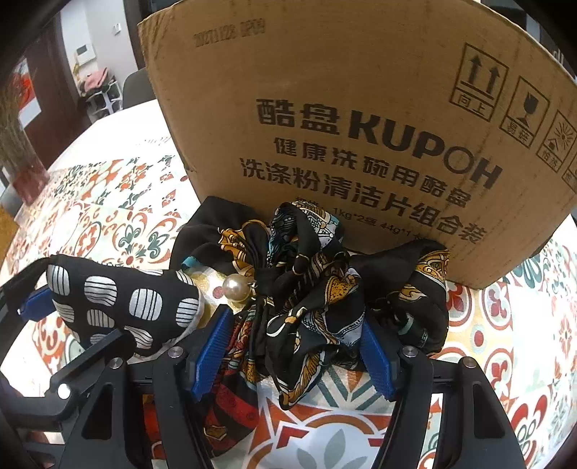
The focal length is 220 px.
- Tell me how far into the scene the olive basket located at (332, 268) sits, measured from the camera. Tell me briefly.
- I'd need a view that shows the olive basket, and this one doesn't.
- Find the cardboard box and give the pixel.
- (360, 126)
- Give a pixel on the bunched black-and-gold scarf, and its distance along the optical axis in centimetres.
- (313, 288), 9 centimeters
